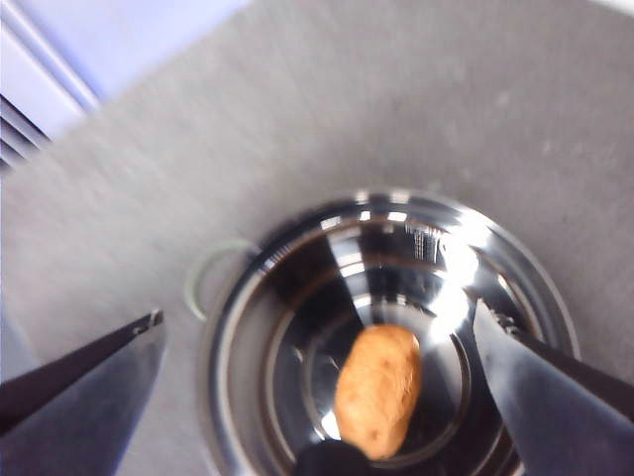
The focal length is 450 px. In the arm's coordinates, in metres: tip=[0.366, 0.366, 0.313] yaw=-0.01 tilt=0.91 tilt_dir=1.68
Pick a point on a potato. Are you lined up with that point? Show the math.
Potato: at (377, 392)
Where the gripper would land if lowered straight down: (364, 420)
Gap right in the image ≈ 0.011 m
Gap up in the image ≈ 0.017 m
Image right, in the arm's axes = (cos(yaw), sin(yaw)) = (cos(-0.01), sin(-0.01)) = (1.000, -0.010)
Image up, in the arm's axes = (-sin(yaw), cos(yaw)) = (0.010, 1.000)
Move = gap right × image right + gap up × image up = 0.011 × (1.000, -0.010) + 0.017 × (0.010, 1.000) = (0.011, 0.017) m
Target = tip + move = (0.366, 0.366) + (0.011, 0.017) = (0.377, 0.383) m
Distance to move = √(0.011² + 0.017²) = 0.02025 m
Lined up (within 0.02 m)? 0.02025 ≥ 0.02, so no
